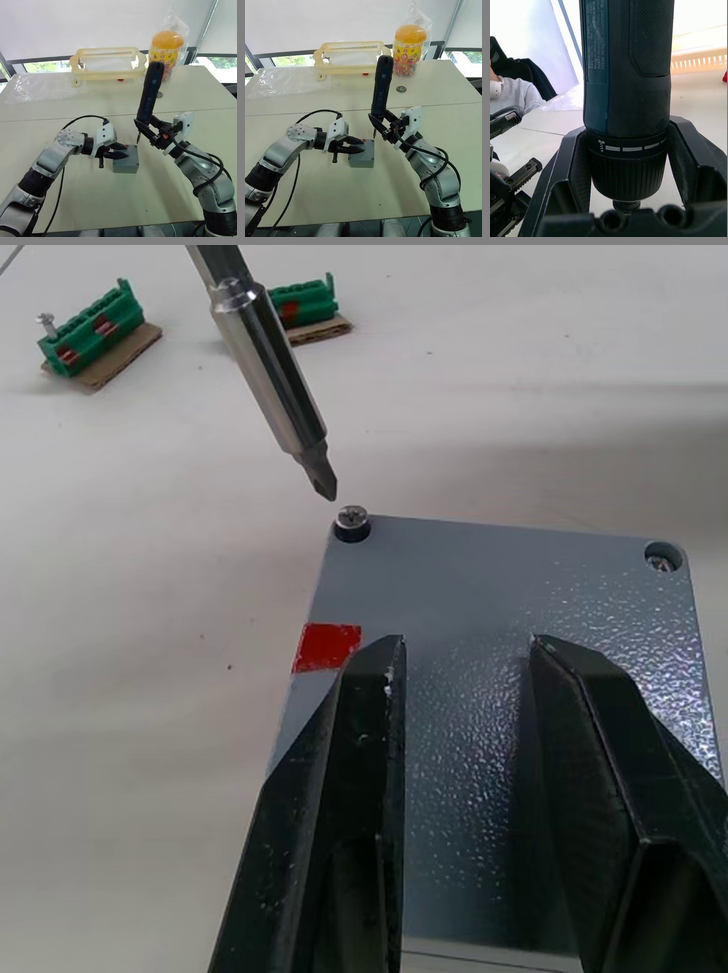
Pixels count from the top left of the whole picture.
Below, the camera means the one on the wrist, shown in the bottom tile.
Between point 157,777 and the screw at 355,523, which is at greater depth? Point 157,777.
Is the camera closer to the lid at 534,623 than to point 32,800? Yes.
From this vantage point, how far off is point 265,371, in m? About 0.084 m.
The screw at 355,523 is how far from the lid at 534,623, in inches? About 1.6 in.
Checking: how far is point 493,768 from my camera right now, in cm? About 9.1 cm.
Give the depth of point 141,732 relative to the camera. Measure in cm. About 16.0 cm.
